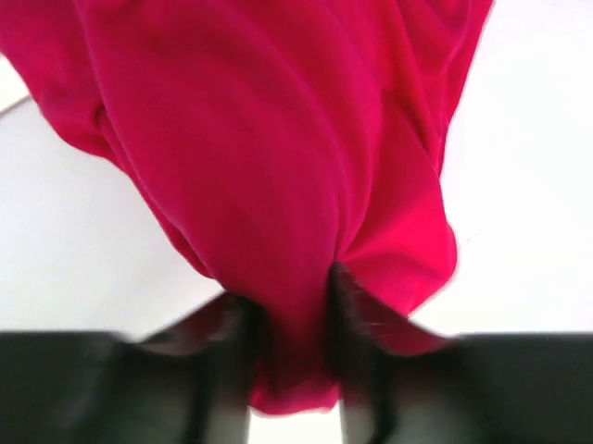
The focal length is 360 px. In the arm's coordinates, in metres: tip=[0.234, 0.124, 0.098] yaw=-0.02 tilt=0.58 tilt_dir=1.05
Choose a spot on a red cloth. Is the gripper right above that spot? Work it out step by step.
Red cloth: at (276, 129)
Spot straight below the gripper: (254, 201)
Offset right in the image ≈ -0.007 m (measured parallel to the ground, though from here the point appears right of the landing spot)
Offset up in the image ≈ 0.058 m
Image right, in the arm's axes = (cos(yaw), sin(yaw)) = (cos(-0.02), sin(-0.02)) = (1.000, -0.020)
Image up, in the arm's axes = (-sin(yaw), cos(yaw)) = (0.020, 1.000)
Move = offset right * image right + offset up * image up = -0.007 * (1.000, -0.020) + 0.058 * (0.020, 1.000) = (-0.006, 0.058) m
Target = tip + move = (0.234, 0.124) + (-0.006, 0.058) = (0.228, 0.182) m
Distance to move = sqrt((-0.006)^2 + 0.058^2) = 0.058 m
Lined up (within 0.02 m)? 0.058 >= 0.02, so no
